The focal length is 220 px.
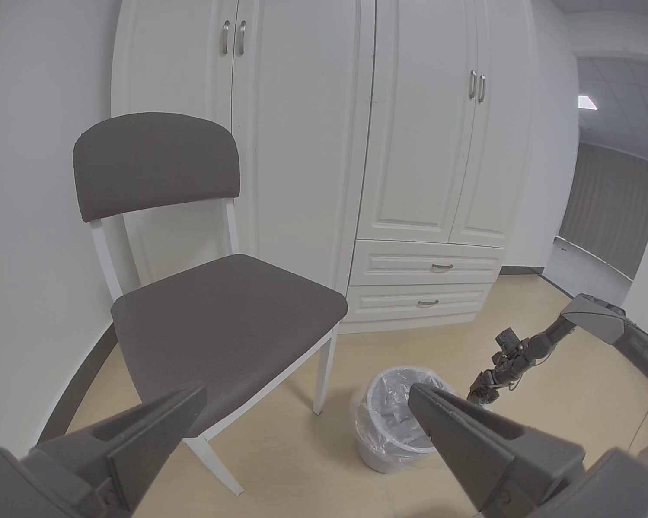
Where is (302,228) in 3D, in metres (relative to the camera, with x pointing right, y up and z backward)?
(-0.068, 0.100, -0.724)

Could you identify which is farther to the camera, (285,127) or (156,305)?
(285,127)

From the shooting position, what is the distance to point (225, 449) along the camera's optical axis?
0.453m

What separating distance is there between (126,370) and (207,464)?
0.667 meters

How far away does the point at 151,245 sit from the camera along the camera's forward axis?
2.081 feet

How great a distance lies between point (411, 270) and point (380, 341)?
343 millimetres

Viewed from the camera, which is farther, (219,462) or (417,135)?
(417,135)

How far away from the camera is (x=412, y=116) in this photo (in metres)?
0.631

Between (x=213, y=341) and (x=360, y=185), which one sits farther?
(x=360, y=185)

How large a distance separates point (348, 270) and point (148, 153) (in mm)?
693

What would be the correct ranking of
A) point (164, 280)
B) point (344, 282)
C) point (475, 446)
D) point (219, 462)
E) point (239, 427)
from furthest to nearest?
1. point (344, 282)
2. point (239, 427)
3. point (164, 280)
4. point (219, 462)
5. point (475, 446)

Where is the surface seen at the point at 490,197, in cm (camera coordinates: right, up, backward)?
(69.1, 26.2, -80.2)

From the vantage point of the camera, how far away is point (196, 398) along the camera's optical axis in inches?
2.91

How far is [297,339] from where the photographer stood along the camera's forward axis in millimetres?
325

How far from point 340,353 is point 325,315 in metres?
0.560

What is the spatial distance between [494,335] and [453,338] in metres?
0.292

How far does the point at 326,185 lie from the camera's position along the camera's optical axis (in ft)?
2.233

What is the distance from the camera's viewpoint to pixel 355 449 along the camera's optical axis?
505 millimetres

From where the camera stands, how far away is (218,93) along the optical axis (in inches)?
19.98

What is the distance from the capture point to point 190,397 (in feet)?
0.229

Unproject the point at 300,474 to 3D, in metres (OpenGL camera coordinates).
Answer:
(-0.051, -0.558, -0.427)

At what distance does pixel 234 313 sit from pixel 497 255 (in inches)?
44.93

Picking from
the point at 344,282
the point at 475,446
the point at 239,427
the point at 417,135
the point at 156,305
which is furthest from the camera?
the point at 344,282
